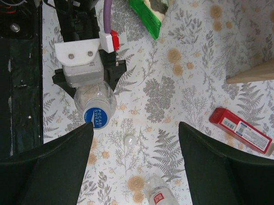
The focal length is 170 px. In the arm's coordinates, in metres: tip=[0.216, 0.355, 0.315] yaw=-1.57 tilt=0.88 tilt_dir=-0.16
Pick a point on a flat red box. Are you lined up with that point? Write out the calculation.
Flat red box: pixel (242, 130)
Where the gripper would land if lowered vertically: (116, 111)
Offset right in the image ~ 0.344 m
Offset up in the image ~ -0.055 m
Image right, in the arm's axes = (cos(yaw), sin(yaw)) = (cos(-1.57), sin(-1.57)) = (0.001, -1.000)
Image up, in the arm's axes = (-sin(yaw), cos(yaw)) = (1.000, 0.001)
Move = offset right * image right + offset up * image up = 0.344 * (0.001, -1.000) + (-0.055) * (1.000, 0.001) = (-0.055, -0.344) m
Target = tip + move = (0.216, 0.355) + (-0.055, -0.344) = (0.161, 0.011) m
Distance to move = sqrt((-0.055)**2 + (-0.344)**2) = 0.348 m
Lined up (within 0.02 m)? 0.348 >= 0.02, so no
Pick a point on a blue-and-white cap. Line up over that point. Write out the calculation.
Blue-and-white cap: pixel (95, 117)
Where the gripper would land if lowered vertically: (116, 111)
Offset right in the image ~ -0.037 m
Offset up in the image ~ 0.005 m, ignoring height (the point only appears below the landing spot because of the viewpoint)
Image right, in the arm's axes = (cos(yaw), sin(yaw)) = (cos(-1.57), sin(-1.57)) = (0.001, -1.000)
Image up, in the arm's axes = (-sin(yaw), cos(yaw)) = (1.000, 0.001)
Move = offset right * image right + offset up * image up = -0.037 * (0.001, -1.000) + 0.005 * (1.000, 0.001) = (0.005, 0.037) m
Target = tip + move = (0.216, 0.355) + (0.005, 0.037) = (0.221, 0.392) m
Distance to move = sqrt(0.005**2 + 0.037**2) = 0.037 m
Lined up to begin with (within 0.02 m)? 0.037 >= 0.02, so no
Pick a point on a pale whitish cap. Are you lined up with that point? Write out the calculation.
Pale whitish cap: pixel (129, 139)
Where the gripper would land if lowered vertically: (116, 111)
Offset right in the image ~ 0.034 m
Offset up in the image ~ -0.075 m
Image right, in the arm's axes = (cos(yaw), sin(yaw)) = (cos(-1.57), sin(-1.57)) = (0.001, -1.000)
Image up, in the arm's axes = (-sin(yaw), cos(yaw)) = (1.000, 0.001)
Move = offset right * image right + offset up * image up = 0.034 * (0.001, -1.000) + (-0.075) * (1.000, 0.001) = (-0.075, -0.034) m
Target = tip + move = (0.216, 0.355) + (-0.075, -0.034) = (0.141, 0.321) m
Distance to move = sqrt((-0.075)**2 + (-0.034)**2) = 0.082 m
Lined up (within 0.02 m)? 0.082 >= 0.02, so no
